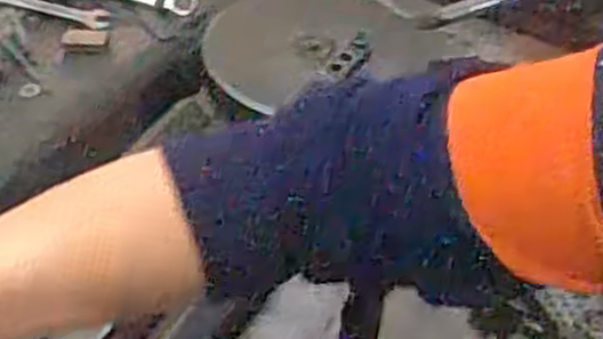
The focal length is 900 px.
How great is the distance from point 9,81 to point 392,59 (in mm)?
333

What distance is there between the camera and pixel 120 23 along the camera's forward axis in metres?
0.843

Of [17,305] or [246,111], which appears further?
[246,111]

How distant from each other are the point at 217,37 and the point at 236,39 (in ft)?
0.055

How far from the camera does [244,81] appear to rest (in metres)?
0.731

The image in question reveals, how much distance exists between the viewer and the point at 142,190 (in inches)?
14.91

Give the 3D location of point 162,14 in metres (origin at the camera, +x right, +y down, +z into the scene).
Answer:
(-0.133, -0.149, 0.854)

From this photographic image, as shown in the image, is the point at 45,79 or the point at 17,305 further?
the point at 45,79

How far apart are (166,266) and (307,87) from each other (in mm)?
372

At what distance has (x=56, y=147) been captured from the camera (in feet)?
2.523

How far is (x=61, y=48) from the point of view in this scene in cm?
81.5

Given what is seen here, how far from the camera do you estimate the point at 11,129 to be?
0.761 meters

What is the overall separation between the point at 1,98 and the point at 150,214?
17.46 inches

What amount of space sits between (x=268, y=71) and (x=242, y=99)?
3.6 cm

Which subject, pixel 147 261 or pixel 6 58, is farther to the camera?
pixel 6 58

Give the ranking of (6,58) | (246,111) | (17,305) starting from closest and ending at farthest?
(17,305) < (246,111) < (6,58)

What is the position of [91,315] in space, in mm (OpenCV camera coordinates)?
(-86, 60, 369)

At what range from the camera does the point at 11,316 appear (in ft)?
1.170

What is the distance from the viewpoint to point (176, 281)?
37.9 centimetres

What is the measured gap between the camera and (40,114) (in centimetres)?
77.3

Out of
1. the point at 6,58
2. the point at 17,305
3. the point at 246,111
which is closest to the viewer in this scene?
the point at 17,305

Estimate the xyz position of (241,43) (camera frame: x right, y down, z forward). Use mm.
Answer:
(-51, -106, 756)

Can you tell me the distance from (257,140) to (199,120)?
5.0 centimetres
